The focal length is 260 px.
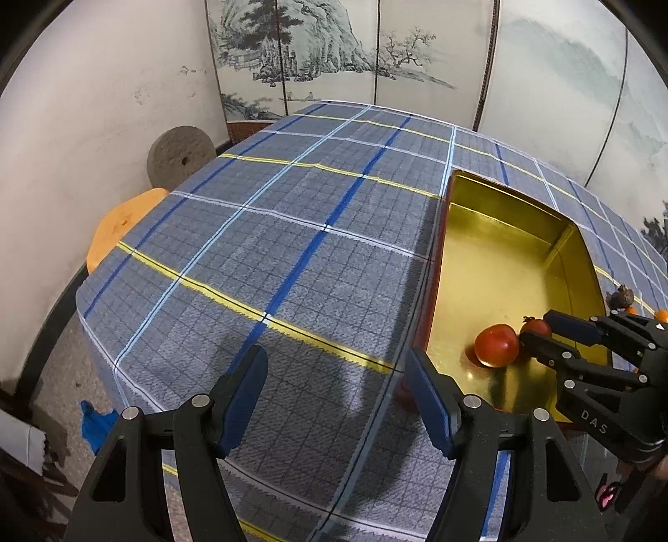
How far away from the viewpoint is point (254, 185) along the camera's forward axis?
0.30 meters

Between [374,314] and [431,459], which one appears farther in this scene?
[374,314]

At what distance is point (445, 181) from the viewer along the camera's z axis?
30.7 centimetres

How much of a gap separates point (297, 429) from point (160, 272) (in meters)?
0.20

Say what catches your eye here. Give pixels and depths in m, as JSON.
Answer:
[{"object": "loose tomato", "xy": [497, 346], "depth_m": 0.145}, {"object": "checked tablecloth", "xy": [292, 250], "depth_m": 0.231}, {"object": "orange stool", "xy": [121, 224], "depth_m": 0.524}, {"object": "tin", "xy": [502, 195], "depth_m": 0.231}, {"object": "stone wheel", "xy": [178, 155], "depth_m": 1.139}]

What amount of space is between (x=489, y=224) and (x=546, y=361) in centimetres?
18.0

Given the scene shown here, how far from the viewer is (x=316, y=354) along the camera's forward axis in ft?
0.57

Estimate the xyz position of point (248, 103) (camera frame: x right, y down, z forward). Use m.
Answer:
(-0.510, -1.057, 1.190)

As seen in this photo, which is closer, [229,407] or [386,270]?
[229,407]

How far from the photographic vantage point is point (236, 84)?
109.4 cm

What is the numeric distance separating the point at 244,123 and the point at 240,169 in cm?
136.7

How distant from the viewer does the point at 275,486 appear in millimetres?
116

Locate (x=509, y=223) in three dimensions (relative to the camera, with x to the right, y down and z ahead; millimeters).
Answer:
(212, -70, 251)

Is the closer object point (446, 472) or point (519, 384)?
point (446, 472)

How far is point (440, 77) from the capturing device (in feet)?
2.12

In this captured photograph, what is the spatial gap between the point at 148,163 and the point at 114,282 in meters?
1.30

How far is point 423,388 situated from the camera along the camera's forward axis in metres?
0.09

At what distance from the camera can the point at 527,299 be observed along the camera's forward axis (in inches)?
7.67
